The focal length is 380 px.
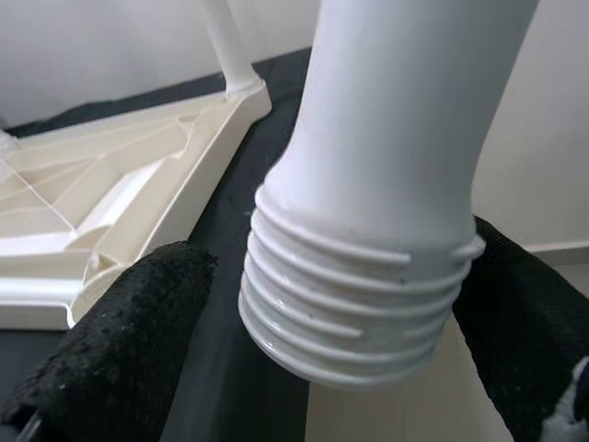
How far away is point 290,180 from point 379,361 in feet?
0.128

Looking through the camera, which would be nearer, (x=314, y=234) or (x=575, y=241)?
(x=314, y=234)

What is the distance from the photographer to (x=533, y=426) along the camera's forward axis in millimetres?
64

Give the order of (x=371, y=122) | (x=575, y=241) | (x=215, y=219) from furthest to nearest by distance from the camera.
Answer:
(x=575, y=241) > (x=215, y=219) > (x=371, y=122)

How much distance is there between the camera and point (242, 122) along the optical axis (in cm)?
42.5

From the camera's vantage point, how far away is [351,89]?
63 millimetres

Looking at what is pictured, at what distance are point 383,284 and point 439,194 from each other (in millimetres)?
18

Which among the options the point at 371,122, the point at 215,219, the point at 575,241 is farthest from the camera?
the point at 575,241

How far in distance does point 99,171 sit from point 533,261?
0.419m

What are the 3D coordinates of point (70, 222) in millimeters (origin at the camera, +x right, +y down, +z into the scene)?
(-211, 1, 348)

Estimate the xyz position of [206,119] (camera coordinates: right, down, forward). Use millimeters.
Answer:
(-105, -117, 433)

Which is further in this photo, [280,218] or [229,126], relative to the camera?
[229,126]

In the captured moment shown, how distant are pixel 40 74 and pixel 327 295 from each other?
0.979m

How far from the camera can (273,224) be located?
0.070m

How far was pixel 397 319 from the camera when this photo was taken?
0.223 ft

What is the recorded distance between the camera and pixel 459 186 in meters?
0.069

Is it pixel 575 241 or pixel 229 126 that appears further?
pixel 575 241

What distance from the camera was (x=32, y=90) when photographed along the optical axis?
2.695 feet

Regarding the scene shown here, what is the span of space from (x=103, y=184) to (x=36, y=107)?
625mm

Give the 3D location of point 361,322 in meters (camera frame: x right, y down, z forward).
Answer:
(0.011, 0.018, 0.066)

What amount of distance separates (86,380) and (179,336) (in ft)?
0.066

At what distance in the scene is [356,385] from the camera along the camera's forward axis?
0.240 ft

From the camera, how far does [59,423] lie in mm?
54
